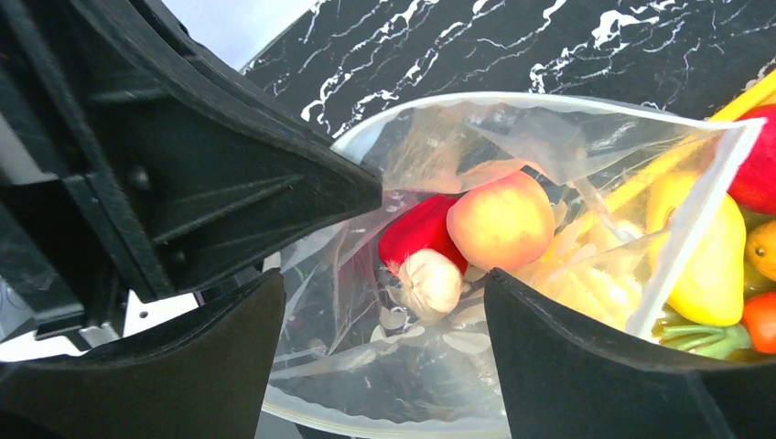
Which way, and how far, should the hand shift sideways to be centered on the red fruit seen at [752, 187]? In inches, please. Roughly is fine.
11 in right
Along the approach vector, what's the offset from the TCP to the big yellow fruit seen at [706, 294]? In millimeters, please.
Around 62 mm
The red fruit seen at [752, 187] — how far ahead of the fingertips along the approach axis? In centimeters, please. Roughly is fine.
Around 12 cm
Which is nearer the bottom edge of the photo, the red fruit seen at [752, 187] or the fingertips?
The fingertips
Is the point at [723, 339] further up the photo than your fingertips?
No
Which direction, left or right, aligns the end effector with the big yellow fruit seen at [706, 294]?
Right
